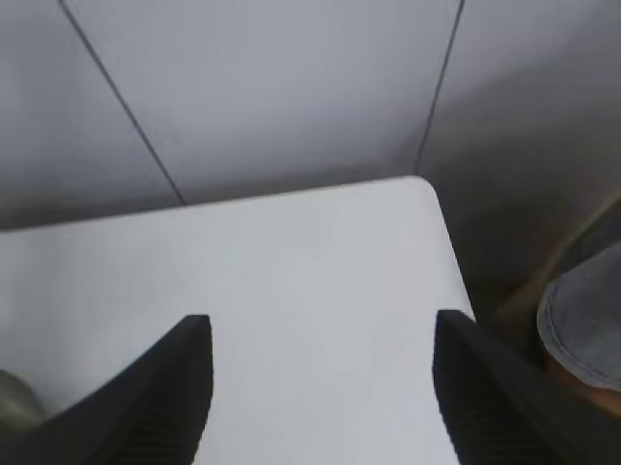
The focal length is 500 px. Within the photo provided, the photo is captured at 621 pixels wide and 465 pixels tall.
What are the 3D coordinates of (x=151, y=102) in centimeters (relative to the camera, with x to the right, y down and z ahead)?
(-17.4, -12.9, 53.7)

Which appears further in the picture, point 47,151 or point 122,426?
point 47,151

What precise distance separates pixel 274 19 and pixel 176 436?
447 mm

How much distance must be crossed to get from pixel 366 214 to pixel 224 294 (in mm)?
202

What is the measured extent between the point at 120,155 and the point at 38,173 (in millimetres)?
100

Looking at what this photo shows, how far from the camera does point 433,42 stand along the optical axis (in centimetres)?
54.0

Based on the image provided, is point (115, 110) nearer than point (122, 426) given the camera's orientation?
No

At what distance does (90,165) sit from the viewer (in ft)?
1.977

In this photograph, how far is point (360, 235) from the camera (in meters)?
0.620

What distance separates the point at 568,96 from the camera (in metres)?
0.673

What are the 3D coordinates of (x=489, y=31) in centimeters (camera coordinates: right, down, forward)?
(19.1, -20.7, 54.4)

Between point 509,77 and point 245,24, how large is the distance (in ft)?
1.106

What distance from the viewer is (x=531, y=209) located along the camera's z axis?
924 mm

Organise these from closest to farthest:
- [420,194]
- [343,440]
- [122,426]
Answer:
[122,426] < [343,440] < [420,194]

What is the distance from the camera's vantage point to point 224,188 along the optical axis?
2.276 feet

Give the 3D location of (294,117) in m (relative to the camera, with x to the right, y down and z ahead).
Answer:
(-0.023, -0.126, 0.600)

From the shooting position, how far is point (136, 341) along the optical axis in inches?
21.87

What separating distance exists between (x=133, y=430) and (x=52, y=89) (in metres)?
0.510

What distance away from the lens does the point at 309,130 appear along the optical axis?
62.6 centimetres

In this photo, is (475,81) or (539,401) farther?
(475,81)

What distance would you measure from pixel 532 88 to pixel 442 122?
4.58 inches

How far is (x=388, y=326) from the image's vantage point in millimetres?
568

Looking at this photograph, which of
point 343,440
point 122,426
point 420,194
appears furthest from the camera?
point 420,194
